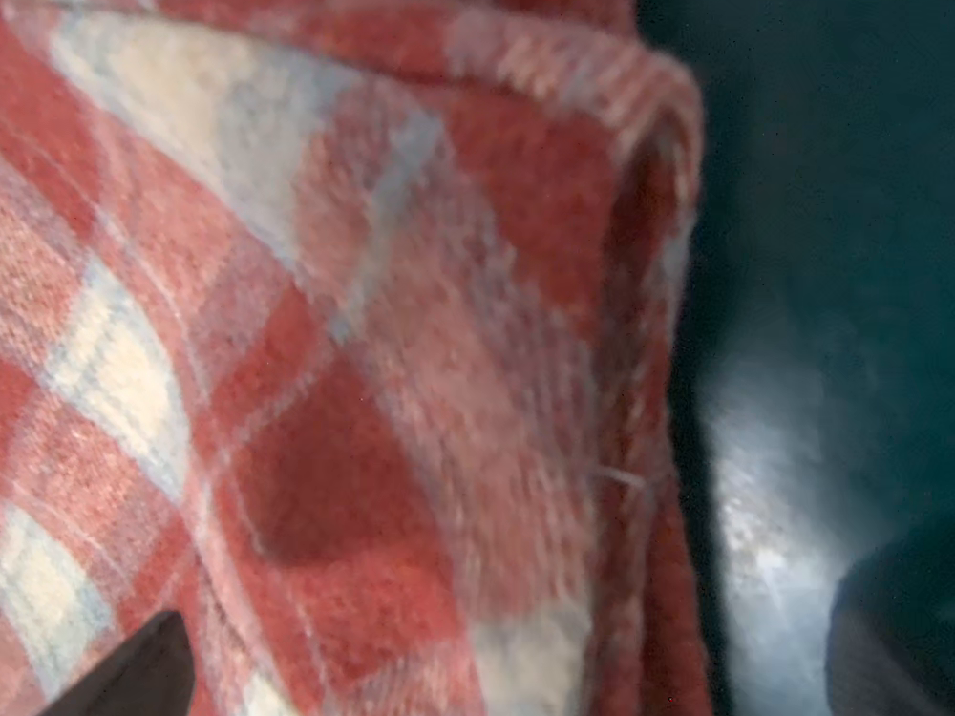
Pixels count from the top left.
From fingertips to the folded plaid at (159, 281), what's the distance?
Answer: 77 mm
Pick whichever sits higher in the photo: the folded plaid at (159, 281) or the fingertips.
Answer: the folded plaid at (159, 281)
